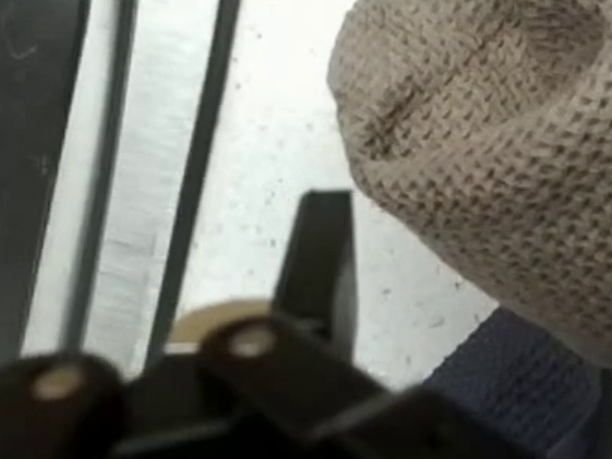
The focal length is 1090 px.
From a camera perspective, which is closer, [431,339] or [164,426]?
[164,426]

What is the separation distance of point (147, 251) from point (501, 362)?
120 mm

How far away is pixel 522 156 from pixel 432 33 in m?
0.07

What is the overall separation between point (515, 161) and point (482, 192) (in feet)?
0.04

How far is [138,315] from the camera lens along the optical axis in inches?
14.78

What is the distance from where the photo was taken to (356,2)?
31.2cm

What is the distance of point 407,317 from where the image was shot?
0.35 meters

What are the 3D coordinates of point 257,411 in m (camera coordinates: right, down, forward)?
(-0.004, 0.017, 0.106)

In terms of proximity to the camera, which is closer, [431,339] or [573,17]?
[573,17]

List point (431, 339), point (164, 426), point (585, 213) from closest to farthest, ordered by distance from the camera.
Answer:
point (164, 426), point (585, 213), point (431, 339)

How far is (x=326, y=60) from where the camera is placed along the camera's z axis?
1.110 feet

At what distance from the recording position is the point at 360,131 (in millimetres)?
283

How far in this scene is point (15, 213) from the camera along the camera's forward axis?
0.53 meters

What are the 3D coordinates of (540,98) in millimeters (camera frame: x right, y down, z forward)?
(61, -34, 280)

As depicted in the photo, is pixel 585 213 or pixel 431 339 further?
pixel 431 339

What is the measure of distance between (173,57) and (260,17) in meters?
0.03

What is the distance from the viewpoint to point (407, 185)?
0.861 feet

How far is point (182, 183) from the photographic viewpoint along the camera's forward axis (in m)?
0.36

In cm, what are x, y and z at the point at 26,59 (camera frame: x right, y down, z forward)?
(-12.5, -7.8, 50.8)

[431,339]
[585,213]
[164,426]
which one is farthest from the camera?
[431,339]

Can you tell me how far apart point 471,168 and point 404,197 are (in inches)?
0.91

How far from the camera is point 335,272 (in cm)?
13.7

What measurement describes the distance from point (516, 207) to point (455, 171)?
0.054ft
